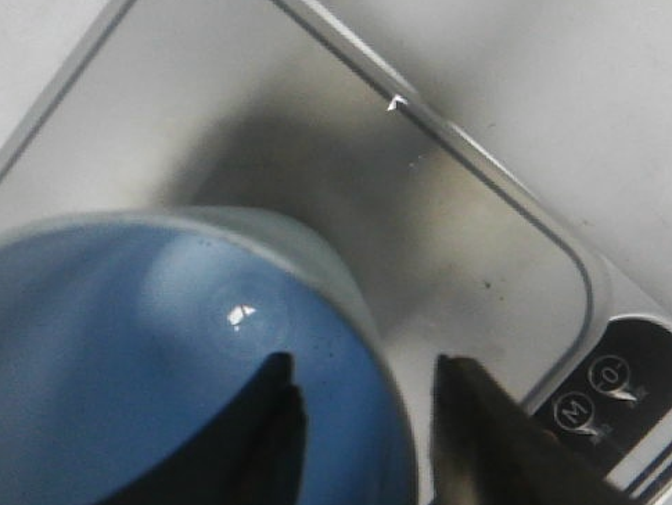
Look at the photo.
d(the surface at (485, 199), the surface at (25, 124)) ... 11cm
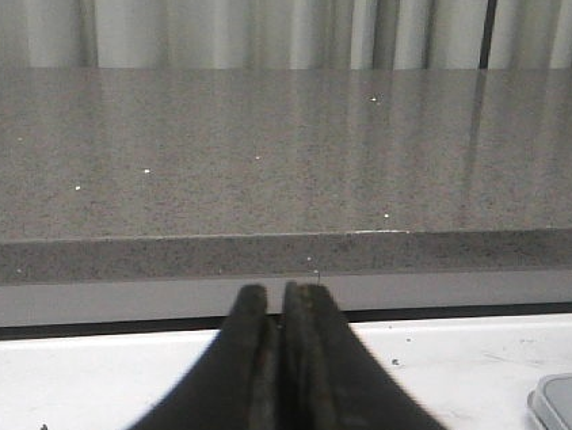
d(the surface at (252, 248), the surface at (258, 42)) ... 73cm
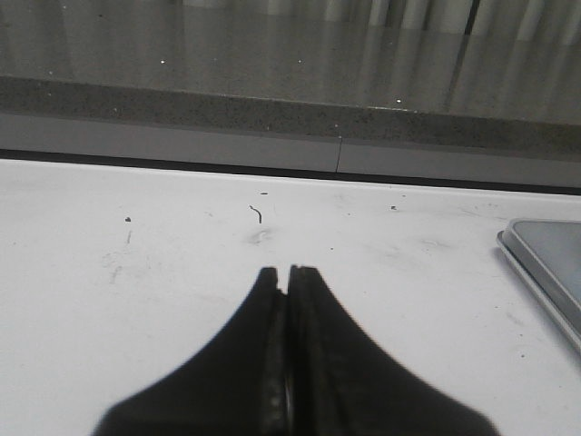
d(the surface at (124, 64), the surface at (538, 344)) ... 53cm
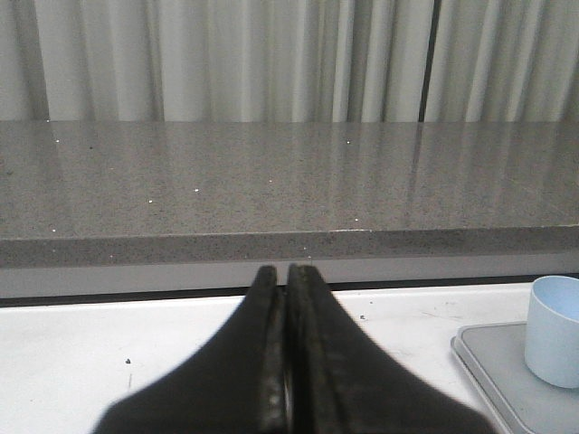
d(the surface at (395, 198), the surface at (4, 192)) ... 60cm
